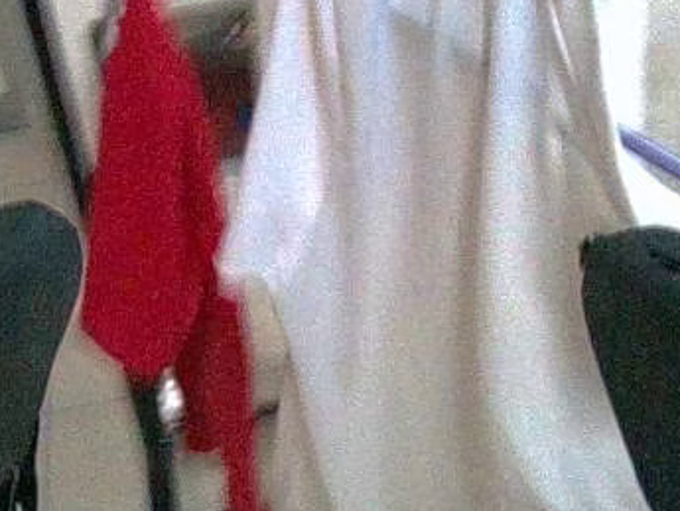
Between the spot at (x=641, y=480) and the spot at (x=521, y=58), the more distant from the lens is the spot at (x=521, y=58).
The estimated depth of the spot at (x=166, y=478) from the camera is 93 cm.
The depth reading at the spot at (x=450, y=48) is 30 cm.
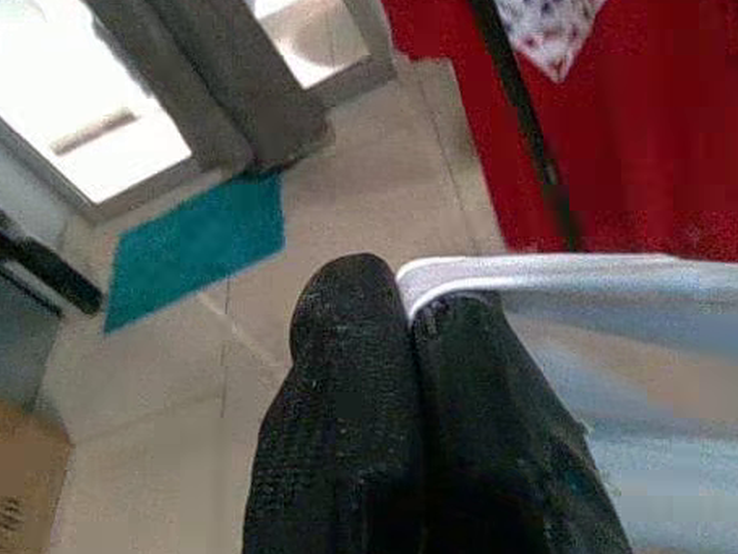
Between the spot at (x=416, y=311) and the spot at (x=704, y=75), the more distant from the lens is the spot at (x=704, y=75).
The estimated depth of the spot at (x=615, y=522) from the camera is 7 cm.
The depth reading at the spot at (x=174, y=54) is 128 cm.
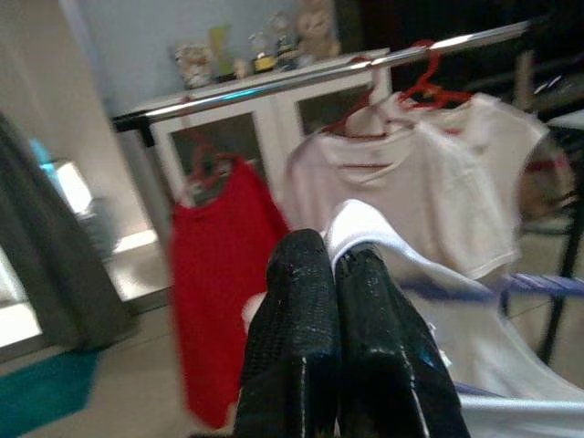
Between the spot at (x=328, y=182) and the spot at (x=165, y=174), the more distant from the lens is the spot at (x=328, y=182).
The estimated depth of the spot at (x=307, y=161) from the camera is 71 cm.
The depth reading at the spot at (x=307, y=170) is 72 cm.
